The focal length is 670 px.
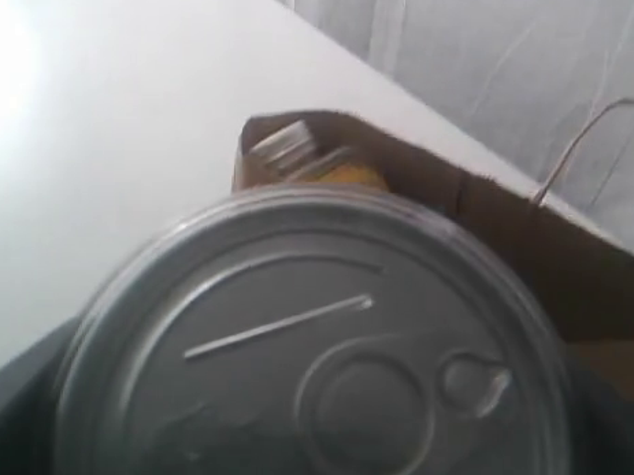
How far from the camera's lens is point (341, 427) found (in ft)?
0.28

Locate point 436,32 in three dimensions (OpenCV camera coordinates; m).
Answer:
(0.168, -0.289, 0.936)

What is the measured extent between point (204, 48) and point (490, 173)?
0.43 meters

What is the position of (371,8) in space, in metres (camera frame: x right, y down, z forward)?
(0.084, -0.352, 1.022)

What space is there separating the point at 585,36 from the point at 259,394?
784mm

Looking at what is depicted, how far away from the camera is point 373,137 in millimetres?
365

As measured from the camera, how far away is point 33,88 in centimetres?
82.6

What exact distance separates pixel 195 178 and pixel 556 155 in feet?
1.52

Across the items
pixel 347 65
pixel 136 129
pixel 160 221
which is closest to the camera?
pixel 160 221

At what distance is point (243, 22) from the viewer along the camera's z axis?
996mm

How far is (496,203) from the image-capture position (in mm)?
350

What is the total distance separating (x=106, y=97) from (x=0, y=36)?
20.7cm

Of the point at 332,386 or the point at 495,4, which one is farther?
the point at 495,4

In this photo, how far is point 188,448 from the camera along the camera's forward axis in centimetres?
8.5

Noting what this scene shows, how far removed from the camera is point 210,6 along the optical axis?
1.02 metres

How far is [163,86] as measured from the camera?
33.73 inches

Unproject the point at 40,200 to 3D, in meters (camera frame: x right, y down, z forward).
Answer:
(-0.282, -0.038, 0.690)

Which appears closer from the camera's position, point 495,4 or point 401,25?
point 495,4

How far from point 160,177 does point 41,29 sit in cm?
36.0

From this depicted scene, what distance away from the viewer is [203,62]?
0.91 meters

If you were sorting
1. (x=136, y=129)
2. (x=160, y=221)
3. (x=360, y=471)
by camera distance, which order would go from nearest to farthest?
(x=360, y=471) < (x=160, y=221) < (x=136, y=129)

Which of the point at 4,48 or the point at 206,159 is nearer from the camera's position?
the point at 206,159
